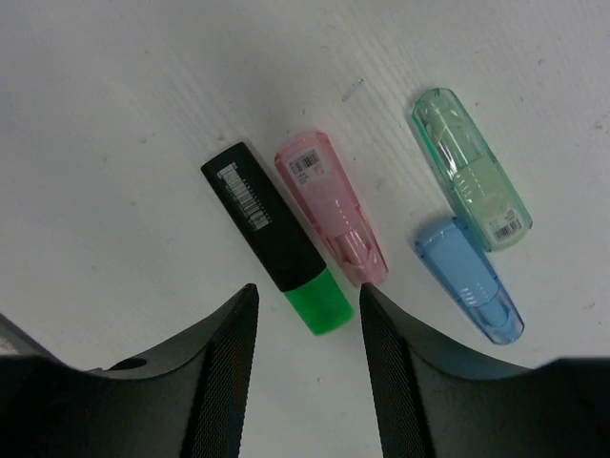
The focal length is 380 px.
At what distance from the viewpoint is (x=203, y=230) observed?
0.189 meters

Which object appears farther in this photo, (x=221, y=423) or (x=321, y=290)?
(x=321, y=290)

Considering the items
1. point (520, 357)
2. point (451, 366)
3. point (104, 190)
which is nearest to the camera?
point (451, 366)

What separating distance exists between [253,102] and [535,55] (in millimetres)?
125

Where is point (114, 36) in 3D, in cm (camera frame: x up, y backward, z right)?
(8.3, -15.6, -8.3)

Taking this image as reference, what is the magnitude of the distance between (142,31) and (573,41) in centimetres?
18.3

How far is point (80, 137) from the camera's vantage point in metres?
0.171

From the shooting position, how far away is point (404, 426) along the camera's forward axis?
0.073 meters

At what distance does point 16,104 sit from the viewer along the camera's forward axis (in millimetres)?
165

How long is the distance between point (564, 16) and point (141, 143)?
192 mm

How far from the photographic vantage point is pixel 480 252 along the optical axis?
186mm

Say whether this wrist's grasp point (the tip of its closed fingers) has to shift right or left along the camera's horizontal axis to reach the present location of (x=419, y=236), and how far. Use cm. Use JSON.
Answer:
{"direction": "right", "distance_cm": 5.6}

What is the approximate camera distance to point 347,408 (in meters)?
0.236

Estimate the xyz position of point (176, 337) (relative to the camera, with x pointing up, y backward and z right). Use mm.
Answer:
(-25, -90, -33)

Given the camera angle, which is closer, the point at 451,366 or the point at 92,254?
the point at 451,366

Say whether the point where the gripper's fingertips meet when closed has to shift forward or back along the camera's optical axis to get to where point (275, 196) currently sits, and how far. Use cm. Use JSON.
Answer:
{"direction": "forward", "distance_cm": 2.2}

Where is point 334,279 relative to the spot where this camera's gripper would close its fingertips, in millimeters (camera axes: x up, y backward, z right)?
(-5, -42, 12)

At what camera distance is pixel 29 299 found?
7.96 inches

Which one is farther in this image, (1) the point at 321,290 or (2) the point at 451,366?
(1) the point at 321,290

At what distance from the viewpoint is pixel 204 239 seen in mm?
190

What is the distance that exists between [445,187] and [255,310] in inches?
4.21

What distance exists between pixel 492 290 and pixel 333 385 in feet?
0.356

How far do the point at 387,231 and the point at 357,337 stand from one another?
66 mm

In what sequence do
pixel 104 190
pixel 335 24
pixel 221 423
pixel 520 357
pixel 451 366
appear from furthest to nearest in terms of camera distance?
pixel 520 357 → pixel 104 190 → pixel 335 24 → pixel 221 423 → pixel 451 366

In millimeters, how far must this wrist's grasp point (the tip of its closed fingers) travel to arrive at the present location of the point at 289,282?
35

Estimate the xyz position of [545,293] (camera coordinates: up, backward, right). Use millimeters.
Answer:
(-32, -206, 130)

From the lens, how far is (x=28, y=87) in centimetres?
16.2
